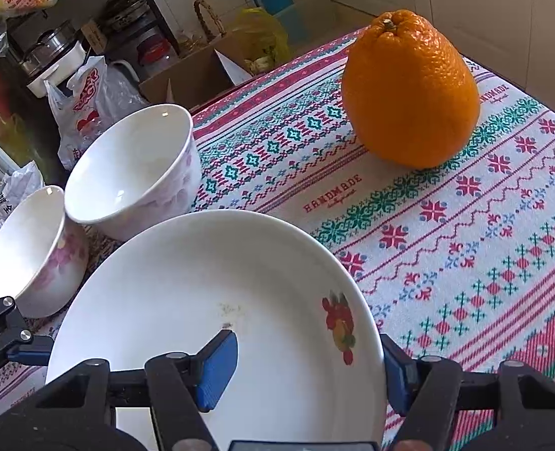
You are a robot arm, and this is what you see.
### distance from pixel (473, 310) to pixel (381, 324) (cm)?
4.7

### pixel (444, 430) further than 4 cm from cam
Yep

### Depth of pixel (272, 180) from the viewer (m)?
0.255

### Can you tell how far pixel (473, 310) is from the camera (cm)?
16.1

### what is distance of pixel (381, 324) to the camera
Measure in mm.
175

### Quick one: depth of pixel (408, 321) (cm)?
17.1

